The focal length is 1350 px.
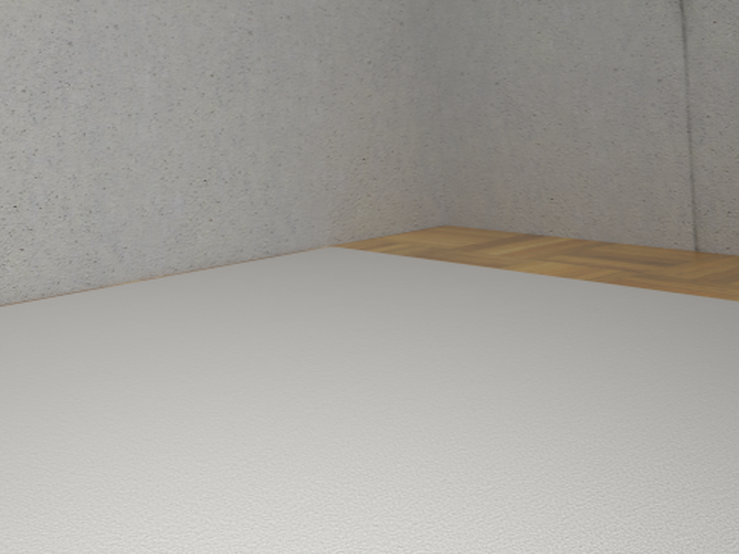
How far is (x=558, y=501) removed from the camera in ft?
9.13

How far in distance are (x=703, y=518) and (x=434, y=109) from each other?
3.97m

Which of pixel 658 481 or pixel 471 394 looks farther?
pixel 471 394

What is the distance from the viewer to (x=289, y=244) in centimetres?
594

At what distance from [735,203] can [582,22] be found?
3.27ft

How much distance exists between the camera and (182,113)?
5.50 metres

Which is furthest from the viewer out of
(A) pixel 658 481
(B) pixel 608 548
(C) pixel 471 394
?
(C) pixel 471 394

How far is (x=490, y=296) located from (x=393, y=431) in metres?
1.58

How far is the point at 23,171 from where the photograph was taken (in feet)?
16.6

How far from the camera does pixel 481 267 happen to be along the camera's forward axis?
17.6 feet

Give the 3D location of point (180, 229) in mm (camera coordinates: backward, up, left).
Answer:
(-5560, 190, 776)

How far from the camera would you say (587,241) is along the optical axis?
585cm

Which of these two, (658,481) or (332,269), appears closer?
(658,481)

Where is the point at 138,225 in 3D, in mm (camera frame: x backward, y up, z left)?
(-5421, 203, 931)

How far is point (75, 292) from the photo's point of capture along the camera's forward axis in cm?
526

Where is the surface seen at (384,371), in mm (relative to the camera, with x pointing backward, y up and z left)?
(-3837, -256, -36)

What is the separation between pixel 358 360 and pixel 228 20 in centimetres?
217

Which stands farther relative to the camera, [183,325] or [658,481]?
[183,325]

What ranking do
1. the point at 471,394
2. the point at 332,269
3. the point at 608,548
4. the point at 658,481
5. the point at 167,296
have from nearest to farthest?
the point at 608,548 < the point at 658,481 < the point at 471,394 < the point at 167,296 < the point at 332,269

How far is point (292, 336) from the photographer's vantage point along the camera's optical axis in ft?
14.2

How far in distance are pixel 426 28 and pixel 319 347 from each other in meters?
2.62

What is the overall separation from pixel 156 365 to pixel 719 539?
1.92m

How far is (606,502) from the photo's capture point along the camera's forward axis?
109 inches
